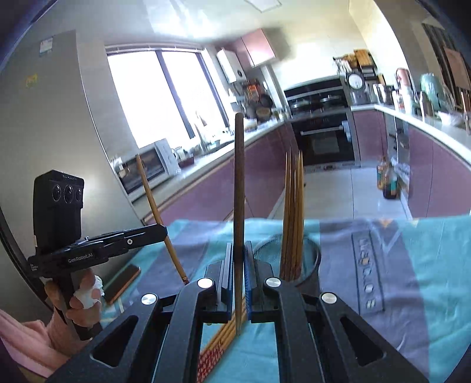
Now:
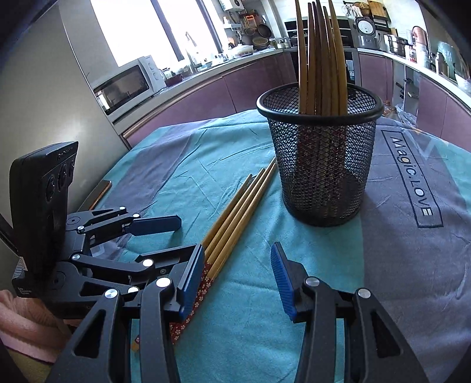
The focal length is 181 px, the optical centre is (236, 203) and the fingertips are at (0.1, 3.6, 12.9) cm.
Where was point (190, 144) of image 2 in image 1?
[207, 251]
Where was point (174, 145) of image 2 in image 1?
[193, 248]
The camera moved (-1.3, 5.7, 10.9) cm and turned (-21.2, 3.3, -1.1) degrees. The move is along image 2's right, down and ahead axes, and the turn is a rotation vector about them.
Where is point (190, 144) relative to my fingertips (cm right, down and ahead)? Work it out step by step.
In image 1: (207, 251)
Lens distortion: too large to triangulate
Depth ≈ 28.0 cm
Right of the camera ≈ -7.5 cm
Down from the camera ≈ -9.8 cm
Offset = (right, down, depth) - fingertips = (-7.5, -9.8, 28.0) - (0.1, 3.6, 12.9) = (-7.6, -13.4, 15.1) cm
Would the fingertips close on that exact spot? no
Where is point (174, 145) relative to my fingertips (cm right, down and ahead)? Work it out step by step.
In image 1: (193, 248)
Lens distortion: too large to triangulate
Depth ≈ 30.3 cm
Right of the camera ≈ -11.3 cm
Down from the camera ≈ -10.7 cm
Offset = (right, down, depth) - fingertips = (-11.3, -10.7, 30.3) - (0.1, 3.6, 12.9) = (-11.4, -14.3, 17.4) cm
Would the fingertips close on that exact spot? no
